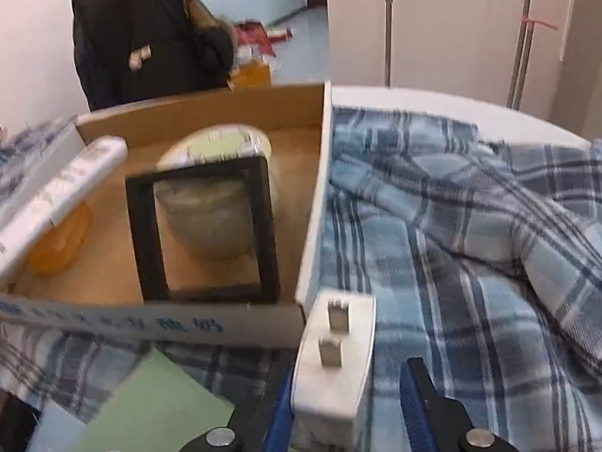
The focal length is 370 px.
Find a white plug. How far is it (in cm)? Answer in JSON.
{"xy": [330, 379], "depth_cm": 10.3}
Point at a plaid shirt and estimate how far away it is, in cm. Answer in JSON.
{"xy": [498, 262], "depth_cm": 17.8}
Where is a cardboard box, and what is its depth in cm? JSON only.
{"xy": [105, 291], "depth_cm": 18.8}
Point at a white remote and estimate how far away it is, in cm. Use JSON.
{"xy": [89, 169], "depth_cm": 21.0}
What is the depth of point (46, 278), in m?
0.196
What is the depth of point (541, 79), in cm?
115.1
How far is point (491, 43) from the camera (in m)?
1.113
